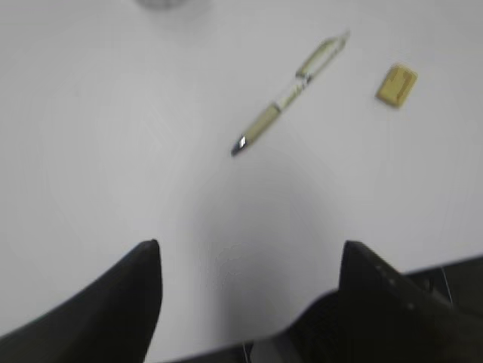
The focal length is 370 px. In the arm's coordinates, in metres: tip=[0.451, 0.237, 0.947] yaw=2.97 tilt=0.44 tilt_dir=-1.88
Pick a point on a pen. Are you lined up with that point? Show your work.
Pen: pixel (330, 45)
Where the gripper would land: (230, 222)
Gap right in the image ≈ 0.080 m
Gap up in the image ≈ 0.145 m
Image right, in the arm's axes = (cos(yaw), sin(yaw)) = (cos(2.97), sin(2.97)) = (-0.985, 0.171)
Image up, in the arm's axes = (-sin(yaw), cos(yaw)) = (-0.171, -0.985)
Move = gap right × image right + gap up × image up = 0.080 × (-0.985, 0.171) + 0.145 × (-0.171, -0.985) = (-0.104, -0.129) m
Goal = tip + move = (0.451, 0.237) + (-0.104, -0.129) = (0.347, 0.108) m
Length of the move = √((-0.104)² + (-0.129)²) = 0.166 m
Lined up (within 0.02 m)? 0.166 ≥ 0.02, so no
